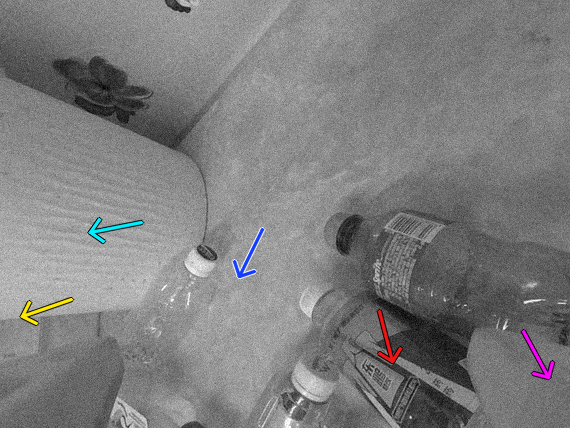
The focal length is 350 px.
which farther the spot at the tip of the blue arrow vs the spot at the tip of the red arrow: The spot at the tip of the blue arrow
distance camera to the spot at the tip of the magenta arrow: 65 mm
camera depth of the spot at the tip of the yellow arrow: 344 mm
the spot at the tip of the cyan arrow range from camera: 324 mm
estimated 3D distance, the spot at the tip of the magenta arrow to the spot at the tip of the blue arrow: 325 mm
